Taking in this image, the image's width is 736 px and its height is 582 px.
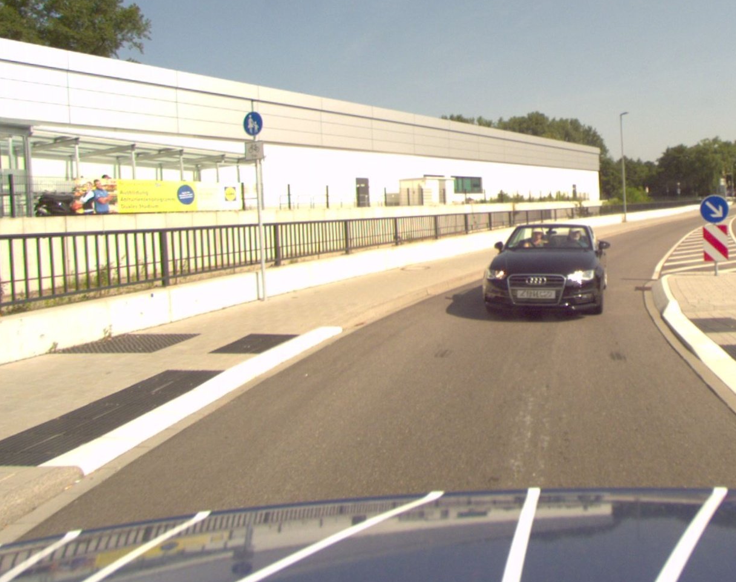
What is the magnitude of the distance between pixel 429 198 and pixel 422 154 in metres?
7.12

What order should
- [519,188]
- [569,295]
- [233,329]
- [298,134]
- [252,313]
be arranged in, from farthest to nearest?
[519,188], [298,134], [252,313], [233,329], [569,295]

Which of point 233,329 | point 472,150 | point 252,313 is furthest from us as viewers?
point 472,150

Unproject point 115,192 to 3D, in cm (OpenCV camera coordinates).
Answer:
(-698, -306, 1897)

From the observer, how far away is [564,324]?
791cm

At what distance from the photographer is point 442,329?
8.10m

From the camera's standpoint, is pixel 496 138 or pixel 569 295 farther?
pixel 496 138

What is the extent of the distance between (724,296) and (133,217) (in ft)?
56.2

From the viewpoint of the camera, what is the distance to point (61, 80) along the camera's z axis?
25.7m

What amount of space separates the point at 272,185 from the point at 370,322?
25.5 meters

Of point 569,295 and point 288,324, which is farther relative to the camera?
point 288,324

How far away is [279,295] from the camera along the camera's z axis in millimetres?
10919

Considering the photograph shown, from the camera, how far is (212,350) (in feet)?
25.2

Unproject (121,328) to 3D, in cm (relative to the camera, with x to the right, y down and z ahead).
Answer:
(-287, 39, 829)

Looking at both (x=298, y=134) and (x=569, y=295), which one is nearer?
(x=569, y=295)

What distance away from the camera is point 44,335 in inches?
296

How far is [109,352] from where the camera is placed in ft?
26.5

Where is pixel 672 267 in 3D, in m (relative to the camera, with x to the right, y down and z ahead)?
(8.37, -0.49, 13.78)

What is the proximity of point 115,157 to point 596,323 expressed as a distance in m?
24.6

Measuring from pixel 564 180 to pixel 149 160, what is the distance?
4476 centimetres

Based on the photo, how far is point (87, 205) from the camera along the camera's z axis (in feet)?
60.4

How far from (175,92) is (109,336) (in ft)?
77.1

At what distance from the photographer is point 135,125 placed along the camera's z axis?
27.7 metres
